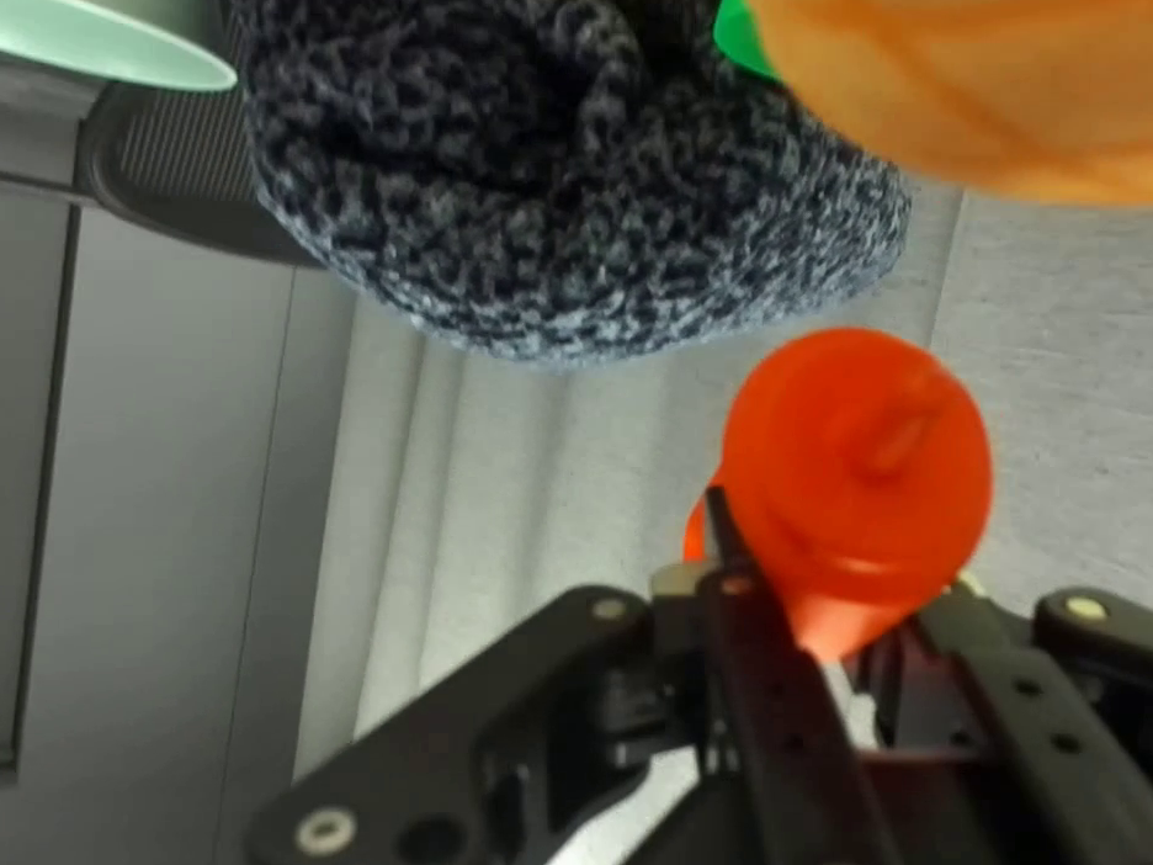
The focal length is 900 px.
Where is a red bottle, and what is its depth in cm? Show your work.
Position in the image: (851, 457)
Opposite edges: (790, 343), (928, 600)
Size in pixels = √((928 - 790)² + (600 - 343)²) = 292 px
Actual size ≈ 3.8 cm
Distance from the camera = focal length · actual size / size in pixels = 900 · 3.8 / 292 = 11.7 cm
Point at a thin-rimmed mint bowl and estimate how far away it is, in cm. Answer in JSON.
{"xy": [63, 33], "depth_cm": 44.0}
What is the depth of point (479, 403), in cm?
149.6
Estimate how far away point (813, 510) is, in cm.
11.6
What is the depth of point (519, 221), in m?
0.308
